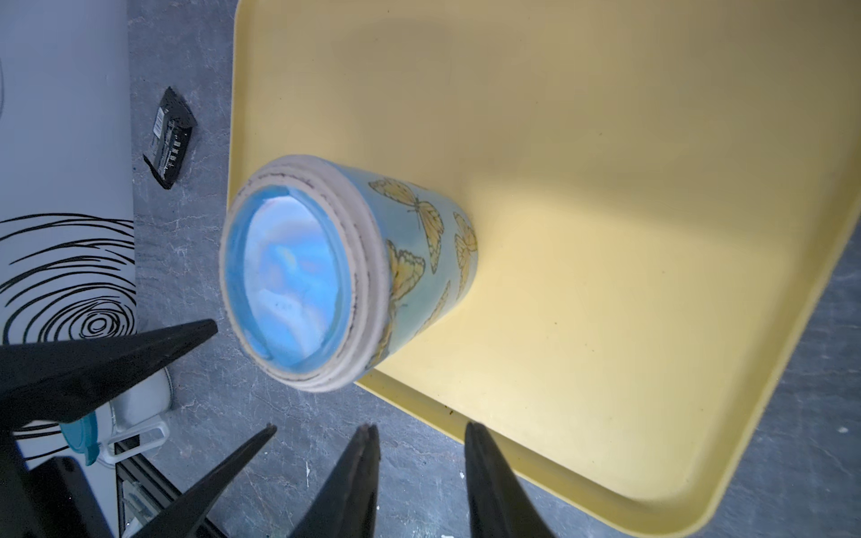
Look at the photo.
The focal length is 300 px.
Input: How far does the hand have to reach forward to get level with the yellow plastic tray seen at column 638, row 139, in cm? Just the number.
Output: 9.8
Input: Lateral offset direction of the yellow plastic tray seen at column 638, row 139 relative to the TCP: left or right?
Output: right
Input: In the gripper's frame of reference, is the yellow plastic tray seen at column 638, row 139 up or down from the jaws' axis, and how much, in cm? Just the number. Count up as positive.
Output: 7.4
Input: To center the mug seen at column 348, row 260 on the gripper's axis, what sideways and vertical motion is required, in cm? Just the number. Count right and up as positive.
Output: -2.2, 4.7
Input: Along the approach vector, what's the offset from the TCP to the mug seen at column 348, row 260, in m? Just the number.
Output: 0.024
